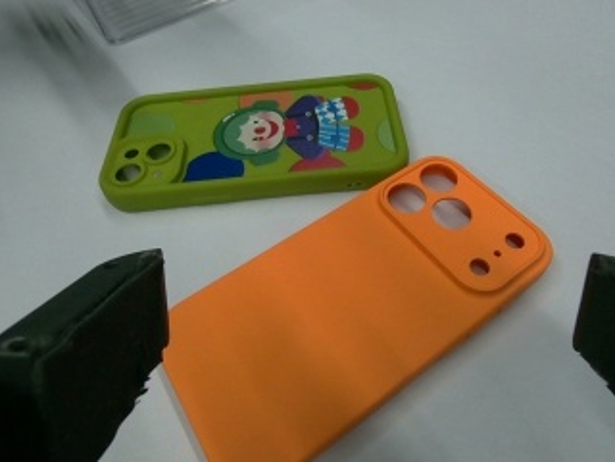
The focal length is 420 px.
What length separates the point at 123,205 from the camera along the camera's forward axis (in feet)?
0.669

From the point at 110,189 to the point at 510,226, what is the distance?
180 millimetres

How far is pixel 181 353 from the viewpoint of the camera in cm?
15.4

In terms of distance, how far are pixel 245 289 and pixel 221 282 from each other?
10 mm

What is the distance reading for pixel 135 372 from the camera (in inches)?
3.08

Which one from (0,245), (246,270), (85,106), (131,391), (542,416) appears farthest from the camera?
(85,106)

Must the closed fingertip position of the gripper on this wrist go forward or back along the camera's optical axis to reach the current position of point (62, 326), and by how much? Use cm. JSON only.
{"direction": "back", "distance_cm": 4.9}

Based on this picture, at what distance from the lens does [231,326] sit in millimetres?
158

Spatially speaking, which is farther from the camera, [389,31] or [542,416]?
[389,31]

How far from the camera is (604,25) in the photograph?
0.872ft

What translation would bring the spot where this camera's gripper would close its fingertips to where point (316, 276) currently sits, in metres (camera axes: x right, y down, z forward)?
(-0.011, 0.011, 0.055)

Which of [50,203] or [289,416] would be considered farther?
[50,203]

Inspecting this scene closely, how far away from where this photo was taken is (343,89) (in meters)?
0.232

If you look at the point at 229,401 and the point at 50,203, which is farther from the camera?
the point at 50,203

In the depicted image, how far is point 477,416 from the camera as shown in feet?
0.459

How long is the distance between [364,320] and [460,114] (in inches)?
5.45

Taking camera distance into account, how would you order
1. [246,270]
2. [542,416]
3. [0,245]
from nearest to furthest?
[542,416] < [246,270] < [0,245]

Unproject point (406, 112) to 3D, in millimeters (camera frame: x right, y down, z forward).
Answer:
(56, -67, 232)

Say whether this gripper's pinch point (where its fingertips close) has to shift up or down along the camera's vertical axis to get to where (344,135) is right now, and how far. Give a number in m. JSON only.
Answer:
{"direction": "up", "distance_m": 0.055}

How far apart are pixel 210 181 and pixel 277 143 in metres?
0.039

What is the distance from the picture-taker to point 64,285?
188mm

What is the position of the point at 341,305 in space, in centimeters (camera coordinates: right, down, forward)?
(1.3, 2.8, 15.8)

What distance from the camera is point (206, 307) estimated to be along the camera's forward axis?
0.164 m

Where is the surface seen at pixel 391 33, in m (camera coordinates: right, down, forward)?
(0.057, -0.134, 0.281)

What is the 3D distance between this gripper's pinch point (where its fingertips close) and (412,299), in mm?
54

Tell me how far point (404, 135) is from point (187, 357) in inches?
5.47

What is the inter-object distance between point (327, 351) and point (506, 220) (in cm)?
9.1
